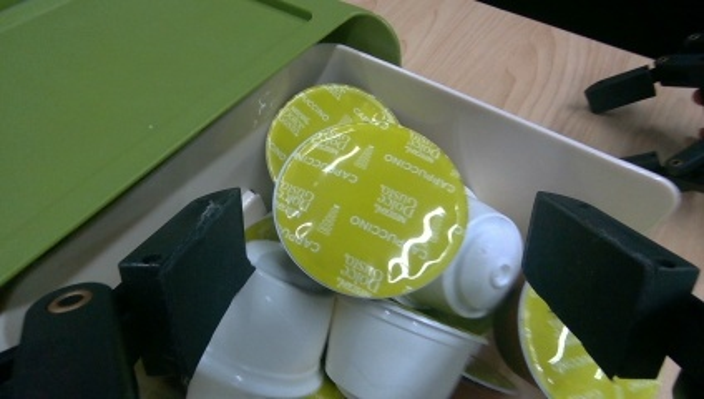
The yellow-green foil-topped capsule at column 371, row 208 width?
0.052 m, roughly.
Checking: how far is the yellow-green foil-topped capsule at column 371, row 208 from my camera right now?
About 0.097 m from the camera.
